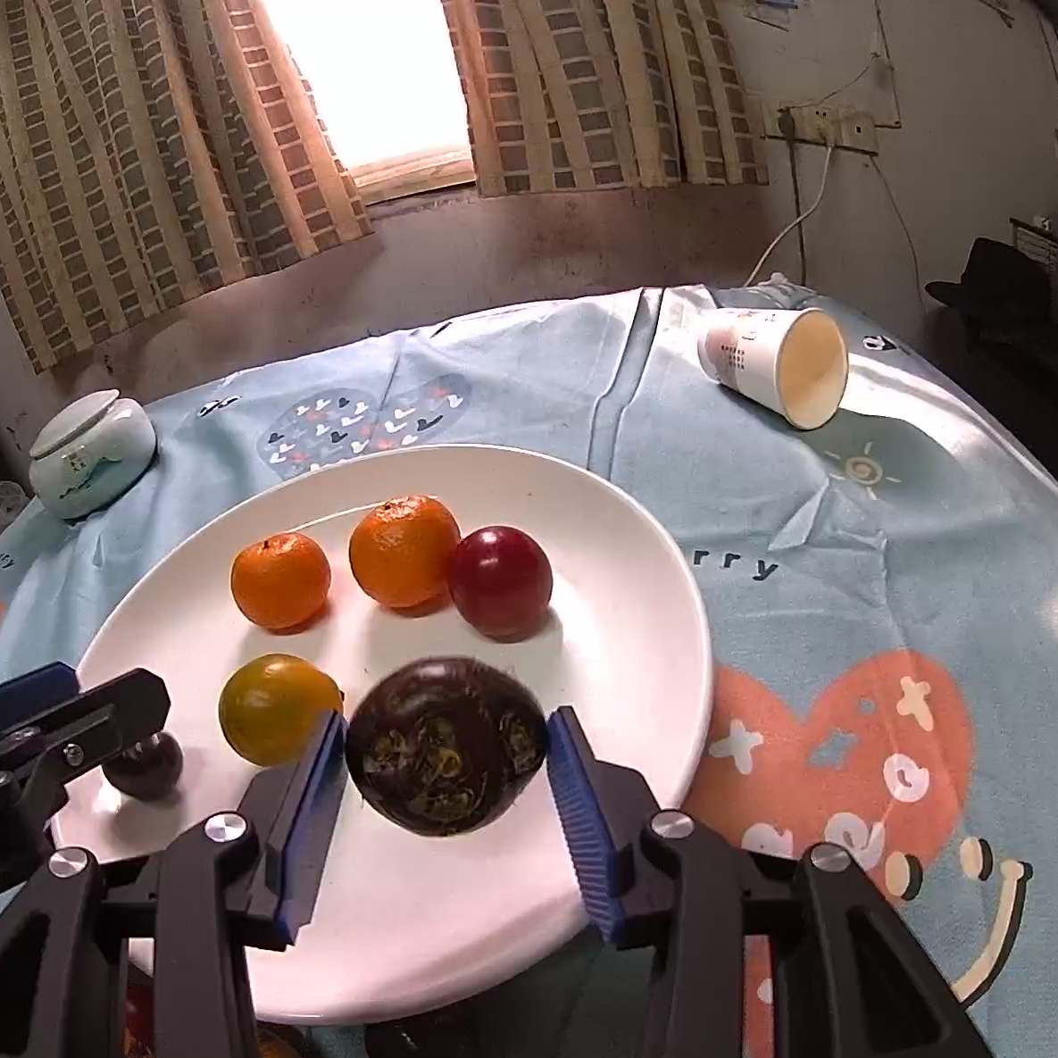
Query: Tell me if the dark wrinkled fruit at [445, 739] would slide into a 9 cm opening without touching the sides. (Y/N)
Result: Y
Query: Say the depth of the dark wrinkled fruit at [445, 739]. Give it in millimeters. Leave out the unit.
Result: 105
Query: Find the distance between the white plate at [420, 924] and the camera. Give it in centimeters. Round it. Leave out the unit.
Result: 13
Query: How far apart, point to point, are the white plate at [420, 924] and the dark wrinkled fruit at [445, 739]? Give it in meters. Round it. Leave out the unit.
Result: 0.07
